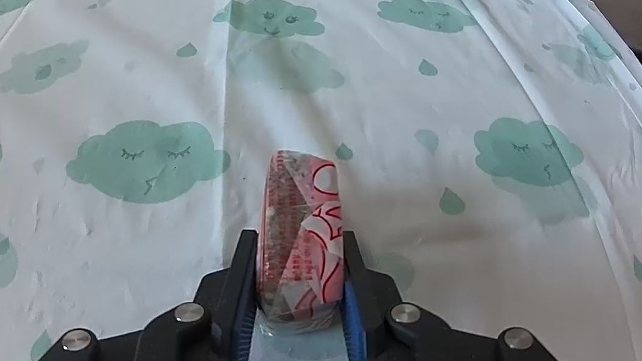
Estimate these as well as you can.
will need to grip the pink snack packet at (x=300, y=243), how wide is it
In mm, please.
~22 mm
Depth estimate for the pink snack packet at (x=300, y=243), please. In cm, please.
~9.8 cm
